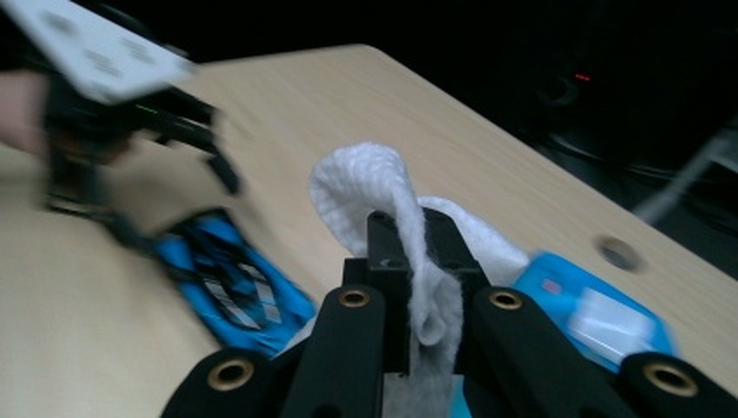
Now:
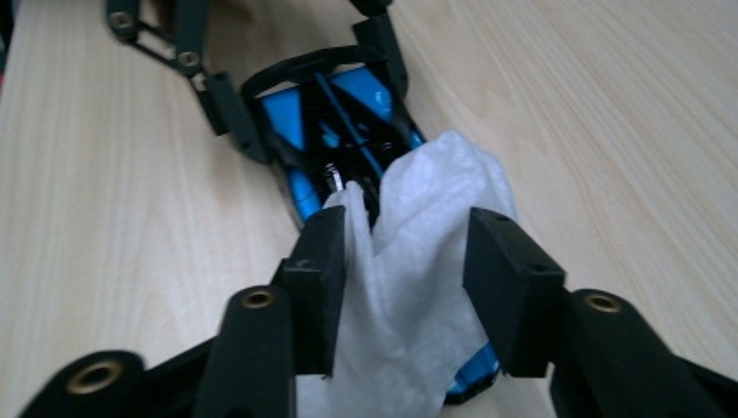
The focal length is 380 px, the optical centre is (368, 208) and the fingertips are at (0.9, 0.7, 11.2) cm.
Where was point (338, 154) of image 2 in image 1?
[215, 270]
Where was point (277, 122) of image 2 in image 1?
[170, 258]
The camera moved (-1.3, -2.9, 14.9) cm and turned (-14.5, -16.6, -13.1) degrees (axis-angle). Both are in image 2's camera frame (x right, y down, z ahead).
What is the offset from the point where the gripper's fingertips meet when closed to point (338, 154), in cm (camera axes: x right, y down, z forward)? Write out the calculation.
Same point in image 1: (215, 270)
Lens distortion: small
Without the rotation = (215, 270) rotated by (14.5, 16.6, 13.1) degrees = (334, 151)
Parallax in x = 334 - 338 = -4 px, too small to triangulate
Depth by eye ≈ 15.0 cm
Right of the camera = (x - centre x) × depth / focal length = (338 - 368) × 15.0 / 380 = -1.2 cm
Down from the camera = (y - centre y) × depth / focal length = (154 - 208) × 15.0 / 380 = -2.1 cm
From the fingertips = (right, down, depth) - fingertips = (-1.2, -2.1, 15.0) - (0.9, 0.7, 11.2) = (-2.1, -2.8, 3.8) cm
Between the fingers? no
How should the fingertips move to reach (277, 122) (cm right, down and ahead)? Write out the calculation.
Same point in image 1: (170, 258)
Lens distortion: small, but the parallax is too slight for a reliable depth
Depth by eye ≈ 15.4 cm
Right of the camera = (x - centre x) × depth / focal length = (277 - 368) × 15.4 / 380 = -3.7 cm
Down from the camera = (y - centre y) × depth / focal length = (122 - 208) × 15.4 / 380 = -3.5 cm
From the fingertips = (right, down, depth) - fingertips = (-3.7, -3.5, 15.4) - (0.9, 0.7, 11.2) = (-4.6, -4.2, 4.2) cm
Between the fingers? no
